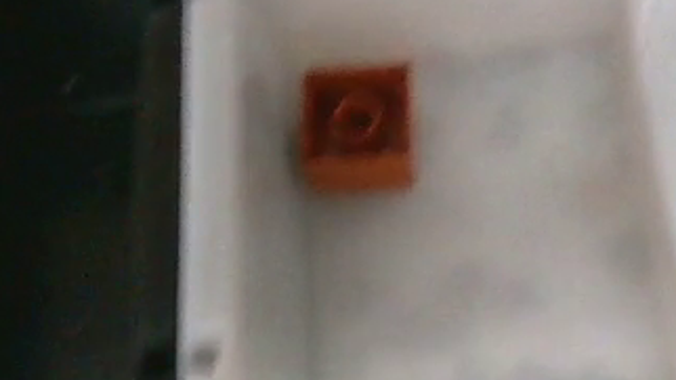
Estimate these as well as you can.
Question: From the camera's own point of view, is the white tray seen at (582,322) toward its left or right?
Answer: right

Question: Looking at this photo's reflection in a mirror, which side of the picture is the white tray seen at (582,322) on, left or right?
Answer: left

